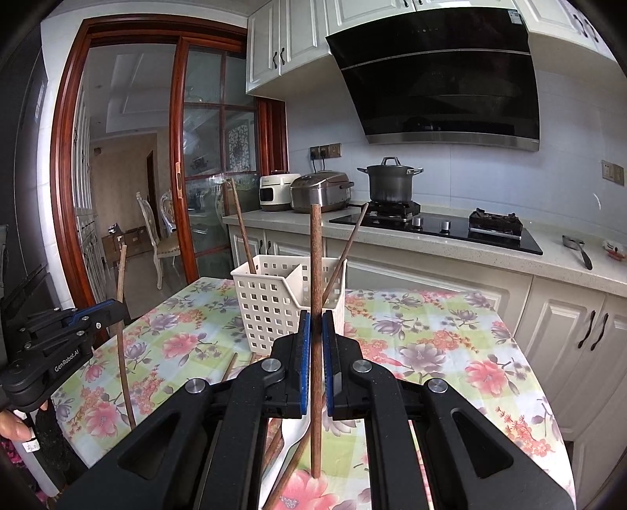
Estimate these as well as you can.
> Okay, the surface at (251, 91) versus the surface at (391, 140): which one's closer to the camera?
That would be the surface at (391, 140).
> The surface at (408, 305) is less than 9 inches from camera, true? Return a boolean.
False
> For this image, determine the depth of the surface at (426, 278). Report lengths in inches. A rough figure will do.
Roughly 28 inches.
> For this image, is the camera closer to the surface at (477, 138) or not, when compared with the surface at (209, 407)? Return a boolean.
False
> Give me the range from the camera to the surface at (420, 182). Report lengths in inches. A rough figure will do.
Somewhere near 45 inches.
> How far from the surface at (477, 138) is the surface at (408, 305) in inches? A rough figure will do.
It comes to 35 inches.
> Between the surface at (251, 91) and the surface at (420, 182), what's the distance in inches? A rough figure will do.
The distance is about 48 inches.
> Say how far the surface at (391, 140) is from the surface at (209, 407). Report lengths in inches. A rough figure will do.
approx 51 inches
